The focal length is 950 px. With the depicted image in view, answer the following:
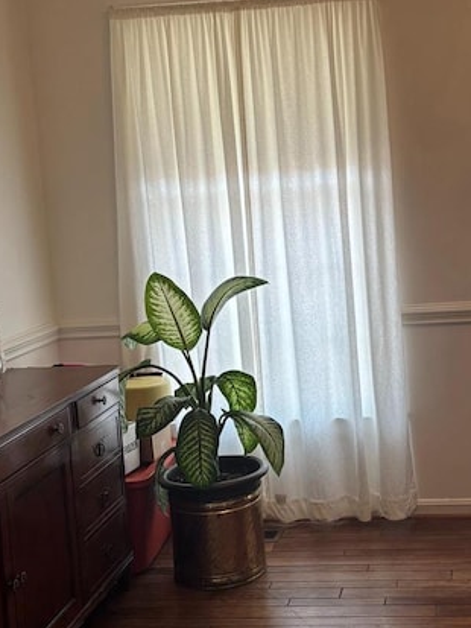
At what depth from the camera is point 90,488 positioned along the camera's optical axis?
3.41 m

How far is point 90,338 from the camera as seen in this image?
14.5ft

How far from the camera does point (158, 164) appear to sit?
4.15 m

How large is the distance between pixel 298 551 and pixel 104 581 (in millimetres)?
867

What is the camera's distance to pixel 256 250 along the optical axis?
410 centimetres

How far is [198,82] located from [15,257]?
107 cm

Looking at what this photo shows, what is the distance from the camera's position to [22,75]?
4177 mm

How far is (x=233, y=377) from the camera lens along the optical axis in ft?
12.1

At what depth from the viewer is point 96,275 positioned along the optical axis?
4367 mm

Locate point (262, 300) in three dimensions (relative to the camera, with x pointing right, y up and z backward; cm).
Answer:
(12, 6, -412)

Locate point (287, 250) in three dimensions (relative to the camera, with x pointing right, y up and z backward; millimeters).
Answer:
(226, 275, -4049)

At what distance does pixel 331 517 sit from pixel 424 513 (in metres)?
0.42

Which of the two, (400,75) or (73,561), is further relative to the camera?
(400,75)

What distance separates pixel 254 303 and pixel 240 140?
701 millimetres

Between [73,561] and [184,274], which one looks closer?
[73,561]

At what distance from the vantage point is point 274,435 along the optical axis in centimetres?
362

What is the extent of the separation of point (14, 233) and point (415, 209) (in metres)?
1.70

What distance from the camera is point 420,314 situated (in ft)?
13.3

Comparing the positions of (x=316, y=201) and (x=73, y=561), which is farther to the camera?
(x=316, y=201)

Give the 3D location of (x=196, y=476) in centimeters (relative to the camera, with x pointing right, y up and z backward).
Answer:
(-14, -59, -349)

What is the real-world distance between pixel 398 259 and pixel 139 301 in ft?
3.79
